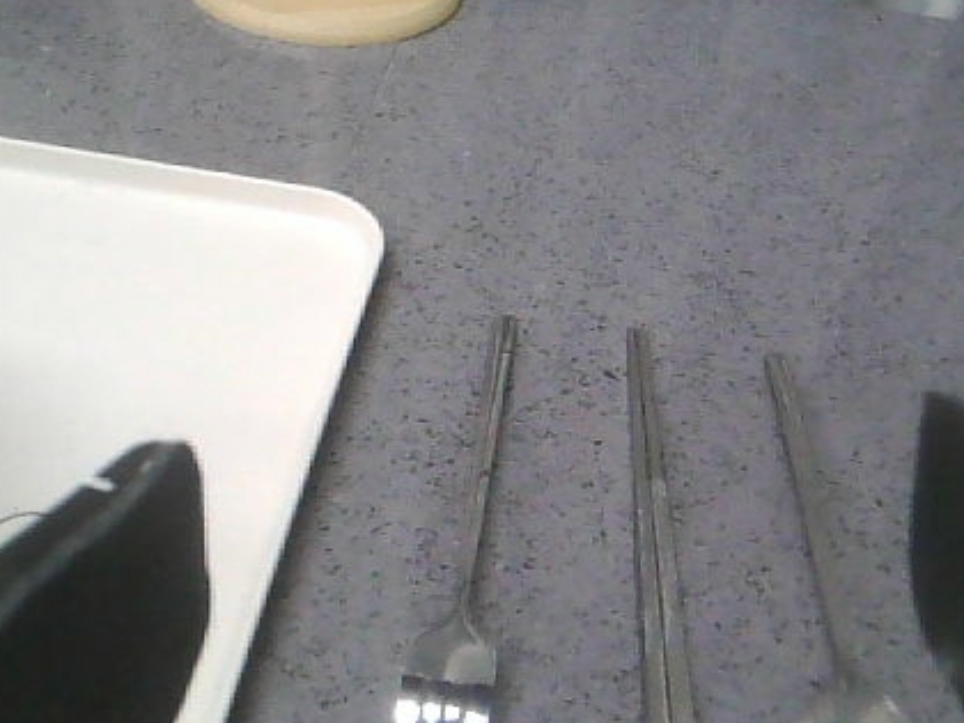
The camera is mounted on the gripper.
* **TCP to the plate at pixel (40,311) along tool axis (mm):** 256
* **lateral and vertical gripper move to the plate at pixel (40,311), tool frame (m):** left 0.18 and down 0.10
